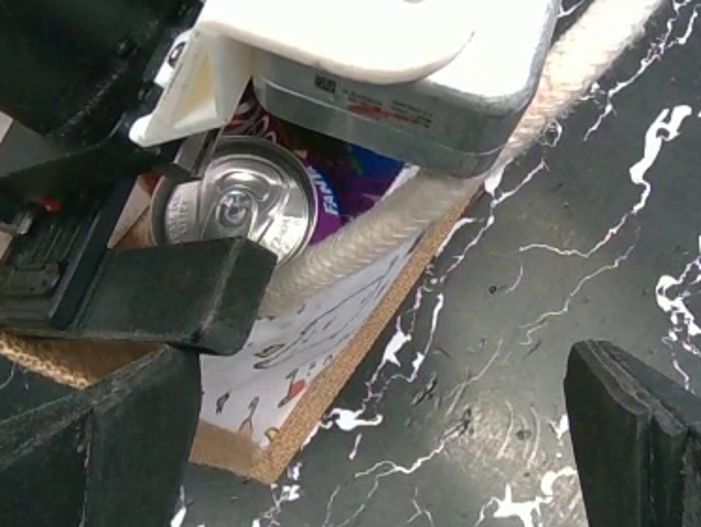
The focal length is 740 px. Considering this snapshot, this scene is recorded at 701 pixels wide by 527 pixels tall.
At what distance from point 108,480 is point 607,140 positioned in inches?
12.32

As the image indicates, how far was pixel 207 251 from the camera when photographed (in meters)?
0.147

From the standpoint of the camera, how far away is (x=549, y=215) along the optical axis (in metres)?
0.354

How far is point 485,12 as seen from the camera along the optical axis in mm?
108

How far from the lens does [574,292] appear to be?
0.341 m

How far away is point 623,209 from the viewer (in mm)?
351

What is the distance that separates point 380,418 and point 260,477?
57 millimetres

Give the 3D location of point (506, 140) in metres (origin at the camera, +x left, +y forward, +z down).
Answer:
(-0.027, 0.125, -0.021)

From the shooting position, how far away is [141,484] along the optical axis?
128mm

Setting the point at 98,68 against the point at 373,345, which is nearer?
the point at 98,68

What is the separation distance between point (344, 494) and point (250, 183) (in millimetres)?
154

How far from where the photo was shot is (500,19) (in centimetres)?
10.8

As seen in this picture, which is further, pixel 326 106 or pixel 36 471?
pixel 326 106

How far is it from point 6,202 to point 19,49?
5.6 cm

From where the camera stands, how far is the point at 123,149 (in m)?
0.147

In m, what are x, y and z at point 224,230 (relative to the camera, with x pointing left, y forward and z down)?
(0.039, 0.239, -0.010)

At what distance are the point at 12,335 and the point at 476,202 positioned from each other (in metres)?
0.225

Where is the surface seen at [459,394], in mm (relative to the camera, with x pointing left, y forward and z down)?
(-50, 332, 59)

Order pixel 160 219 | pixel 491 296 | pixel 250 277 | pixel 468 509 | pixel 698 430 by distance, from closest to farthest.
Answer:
pixel 698 430 → pixel 250 277 → pixel 160 219 → pixel 468 509 → pixel 491 296

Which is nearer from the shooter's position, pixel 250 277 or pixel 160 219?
pixel 250 277

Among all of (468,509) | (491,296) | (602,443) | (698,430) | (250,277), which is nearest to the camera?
(698,430)

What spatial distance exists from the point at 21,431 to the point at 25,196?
10.3 centimetres

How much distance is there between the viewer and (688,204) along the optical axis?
0.349 m
